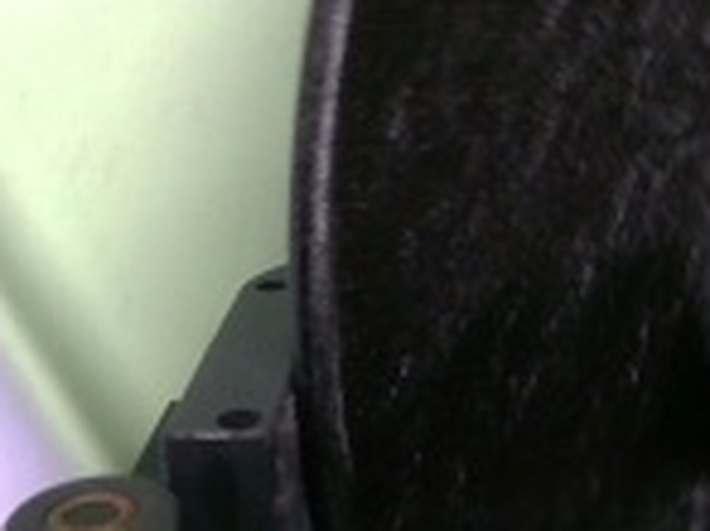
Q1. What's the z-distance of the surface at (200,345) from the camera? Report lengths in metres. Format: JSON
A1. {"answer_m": 0.105}

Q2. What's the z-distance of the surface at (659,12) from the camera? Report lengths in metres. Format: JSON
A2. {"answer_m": 0.096}

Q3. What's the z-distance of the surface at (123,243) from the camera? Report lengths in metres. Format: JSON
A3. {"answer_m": 0.117}

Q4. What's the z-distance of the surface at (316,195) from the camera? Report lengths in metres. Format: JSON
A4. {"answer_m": 0.080}

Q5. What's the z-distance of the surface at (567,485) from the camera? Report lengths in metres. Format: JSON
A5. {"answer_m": 0.089}

